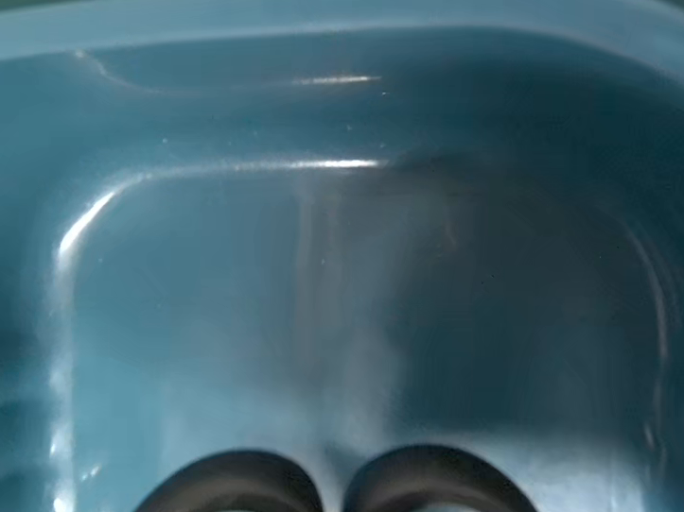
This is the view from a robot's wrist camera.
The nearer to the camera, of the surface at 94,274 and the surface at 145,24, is the surface at 145,24.
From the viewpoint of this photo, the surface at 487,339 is 5.1 inches away.
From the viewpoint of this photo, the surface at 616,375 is 4.9 inches away.
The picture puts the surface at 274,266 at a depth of 5.4 inches.
